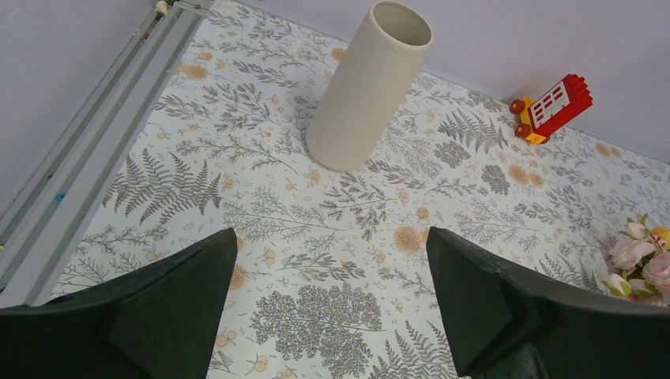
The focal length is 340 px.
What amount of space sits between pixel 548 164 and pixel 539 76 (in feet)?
0.575

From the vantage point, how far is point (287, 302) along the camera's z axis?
389mm

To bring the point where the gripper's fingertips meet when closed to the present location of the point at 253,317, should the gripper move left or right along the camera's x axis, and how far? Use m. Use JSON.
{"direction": "left", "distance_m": 0.089}

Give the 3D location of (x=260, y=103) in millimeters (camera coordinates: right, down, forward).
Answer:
(-114, -134, 508)

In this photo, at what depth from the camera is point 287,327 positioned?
37.7 centimetres

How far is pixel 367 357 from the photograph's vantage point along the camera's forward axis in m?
0.389

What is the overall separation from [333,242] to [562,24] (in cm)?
54.0

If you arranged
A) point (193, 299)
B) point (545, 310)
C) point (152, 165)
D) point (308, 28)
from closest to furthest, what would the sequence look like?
point (545, 310)
point (193, 299)
point (152, 165)
point (308, 28)

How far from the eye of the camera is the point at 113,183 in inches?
15.37

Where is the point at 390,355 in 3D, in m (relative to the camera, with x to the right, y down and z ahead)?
(0.064, 0.191, 0.397)

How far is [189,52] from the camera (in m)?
0.512

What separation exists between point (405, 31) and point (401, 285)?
0.304 metres

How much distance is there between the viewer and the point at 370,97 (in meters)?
0.371

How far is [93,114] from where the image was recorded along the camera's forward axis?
44.4 centimetres

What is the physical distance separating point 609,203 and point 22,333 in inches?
33.20

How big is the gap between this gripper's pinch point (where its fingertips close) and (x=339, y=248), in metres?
0.295

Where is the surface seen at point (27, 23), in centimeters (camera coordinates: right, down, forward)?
(-30.9, -17.0, 33.7)

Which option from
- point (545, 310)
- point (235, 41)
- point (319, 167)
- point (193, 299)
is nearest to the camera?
point (545, 310)

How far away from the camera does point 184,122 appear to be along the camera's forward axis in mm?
455

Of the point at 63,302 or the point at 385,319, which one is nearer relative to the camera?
the point at 63,302

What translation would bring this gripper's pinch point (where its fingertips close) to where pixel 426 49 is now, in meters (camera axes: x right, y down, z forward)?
(0.090, -0.159, 0.180)

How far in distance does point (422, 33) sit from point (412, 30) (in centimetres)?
1.3

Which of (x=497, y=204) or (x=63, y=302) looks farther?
(x=497, y=204)

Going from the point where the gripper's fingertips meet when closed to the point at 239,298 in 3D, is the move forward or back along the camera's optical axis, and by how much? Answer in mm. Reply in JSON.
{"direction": "forward", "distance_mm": 226}

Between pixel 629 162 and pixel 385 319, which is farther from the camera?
pixel 629 162

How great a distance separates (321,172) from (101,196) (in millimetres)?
268

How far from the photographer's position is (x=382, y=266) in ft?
1.467
